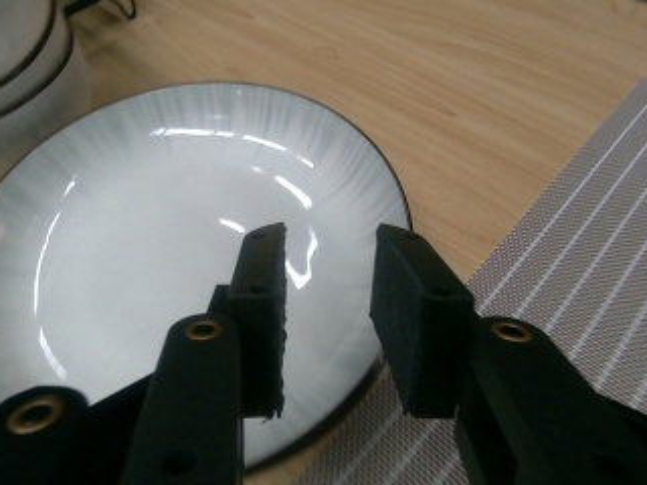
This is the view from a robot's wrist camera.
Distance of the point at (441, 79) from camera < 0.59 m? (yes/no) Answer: yes
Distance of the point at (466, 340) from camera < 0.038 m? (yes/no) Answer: no
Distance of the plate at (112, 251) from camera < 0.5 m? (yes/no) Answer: yes
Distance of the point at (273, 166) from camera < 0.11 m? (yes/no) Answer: no
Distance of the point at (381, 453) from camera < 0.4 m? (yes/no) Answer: yes
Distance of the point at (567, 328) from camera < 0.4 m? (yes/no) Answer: yes
